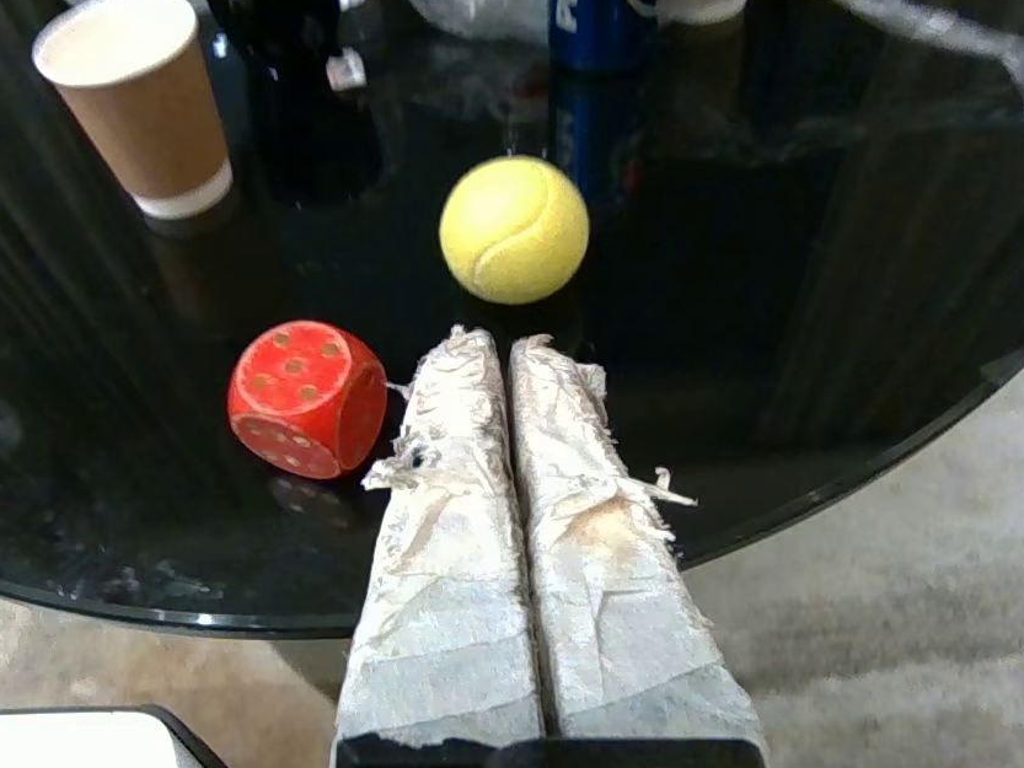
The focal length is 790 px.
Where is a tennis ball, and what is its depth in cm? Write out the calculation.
Pixel: (514, 218)
Opposite edges: (439, 230), (588, 230)
Size in the image = 588 - 439 = 149 px
Real size ~ 6.4 cm
Distance = focal length * real size / size in the image = 790 * 6.4 / 149 = 33.9 cm
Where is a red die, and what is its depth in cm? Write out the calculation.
Pixel: (307, 386)
Opposite edges: (235, 366), (380, 428)
Size in the image = sqrt((380 - 235)**2 + (428 - 366)**2) = 158 px
Real size ~ 6.2 cm
Distance = focal length * real size / size in the image = 790 * 6.2 / 158 = 31.0 cm
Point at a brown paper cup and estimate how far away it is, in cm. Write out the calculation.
Pixel: (116, 52)
Opposite edges: (93, 141), (203, 60)
Size in the image = sqrt((203 - 93)**2 + (141 - 60)**2) = 137 px
Real size ~ 7.0 cm
Distance = focal length * real size / size in the image = 790 * 7.0 / 137 = 40.4 cm
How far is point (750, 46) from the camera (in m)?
0.47
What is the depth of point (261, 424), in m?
0.30
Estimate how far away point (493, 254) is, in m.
0.34
